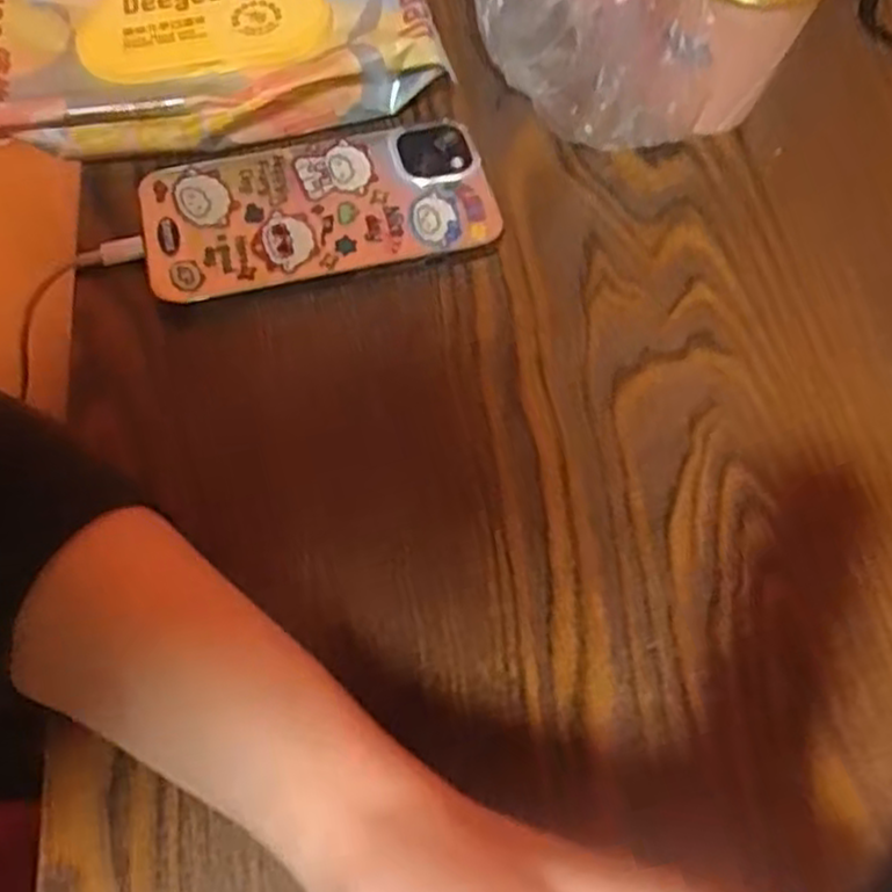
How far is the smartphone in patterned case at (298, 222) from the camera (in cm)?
37.7
